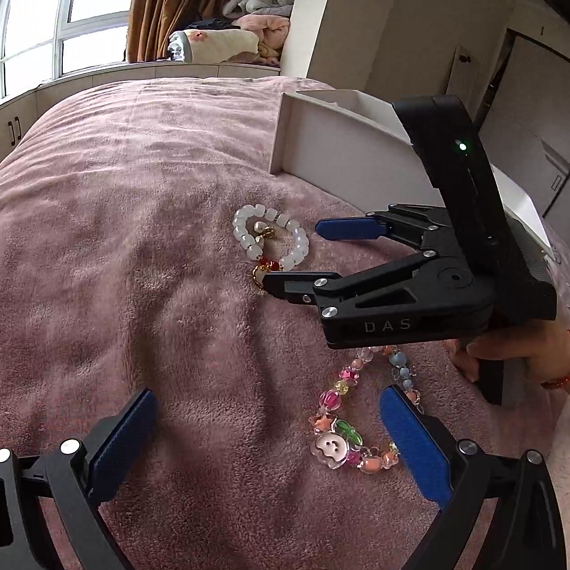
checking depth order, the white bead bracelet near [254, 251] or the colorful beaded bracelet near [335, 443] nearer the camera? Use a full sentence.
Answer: Between the colorful beaded bracelet near [335, 443] and the white bead bracelet near [254, 251], the nearer to the camera turns out to be the colorful beaded bracelet.
